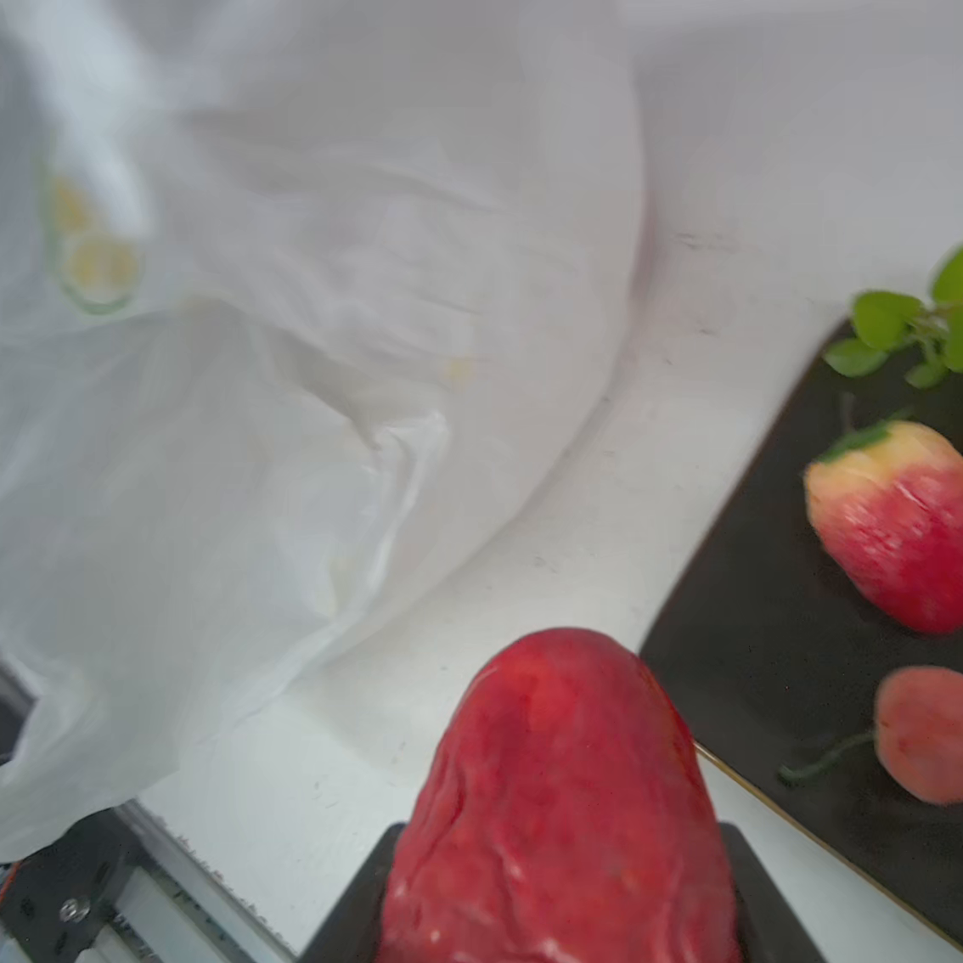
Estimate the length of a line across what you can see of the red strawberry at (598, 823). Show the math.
Real size ≈ 4.1 cm
Edges: (408, 823), (718, 823)
Size in the image = 718 - 408 = 310 px
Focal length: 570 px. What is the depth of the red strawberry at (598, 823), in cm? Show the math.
Depth = focal length · real size / size in the image = 570 · 4.1 / 310 = 7.5 cm
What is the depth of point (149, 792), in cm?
31.5
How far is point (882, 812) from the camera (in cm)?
20.7
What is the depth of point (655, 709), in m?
0.086
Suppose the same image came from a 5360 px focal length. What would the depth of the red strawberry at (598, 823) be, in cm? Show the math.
Depth = focal length · real size / size in the image = 5360 · 4.1 / 310 = 70.9 cm
